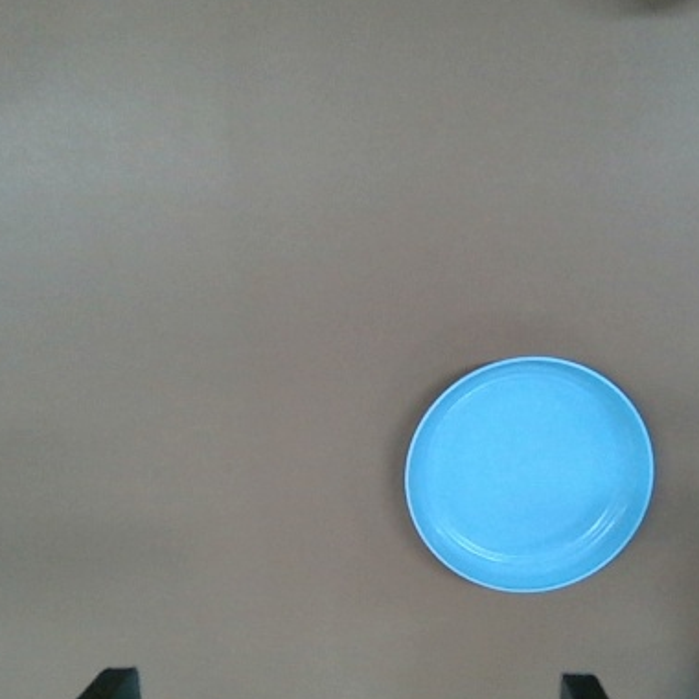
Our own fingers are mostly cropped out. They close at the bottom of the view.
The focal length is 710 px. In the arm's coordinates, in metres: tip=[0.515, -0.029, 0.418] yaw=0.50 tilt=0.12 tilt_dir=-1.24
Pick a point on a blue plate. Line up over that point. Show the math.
Blue plate: pixel (532, 455)
Where the gripper would land: (395, 383)
Gap right in the picture: about 0.111 m
Gap up in the picture: about -0.060 m
Picture right, in the arm's axes = (cos(yaw), sin(yaw)) = (cos(0.50), sin(0.50)) = (0.878, 0.479)
Picture up, in the arm's axes = (-sin(yaw), cos(yaw)) = (-0.479, 0.878)
Move = gap right * picture right + gap up * picture up = 0.111 * (0.878, 0.479) + (-0.060) * (-0.479, 0.878) = (0.126, 0.000) m
Target = tip + move = (0.515, -0.029) + (0.126, 0.000) = (0.641, -0.029) m
Distance to move = sqrt(0.126^2 + 0.000^2) = 0.126 m
Already lined up (within 0.02 m)? 0.126 >= 0.02, so no
